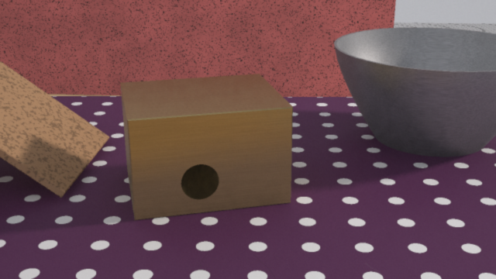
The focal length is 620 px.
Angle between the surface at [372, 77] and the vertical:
18 deg
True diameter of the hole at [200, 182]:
17 millimeters
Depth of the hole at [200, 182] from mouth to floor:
31 millimeters
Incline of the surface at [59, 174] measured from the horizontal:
37 deg
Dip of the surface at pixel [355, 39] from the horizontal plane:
77 deg
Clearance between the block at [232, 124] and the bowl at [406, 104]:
48 millimeters
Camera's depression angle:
21 deg
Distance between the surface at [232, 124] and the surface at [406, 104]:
102 millimeters
